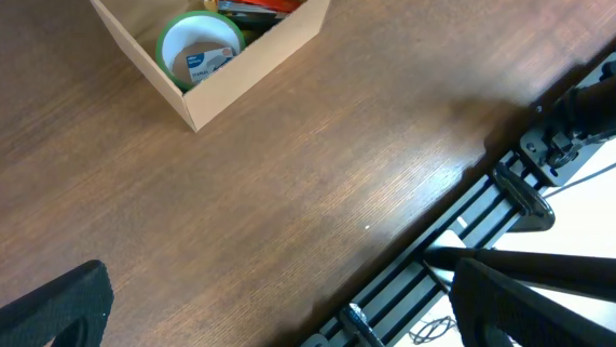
Where is the container located at 264,49 vertically relative to where my hand is pointing, in the wrist camera image in centimeters?
=> up 1.5
Looking at the gripper, is the container located at 264,49 off to its left or its right?
=> left
how far forward along the approach axis is the container located at 264,49 relative to the finger tips
[centimeters] Leave out the unit.
=> 26.6
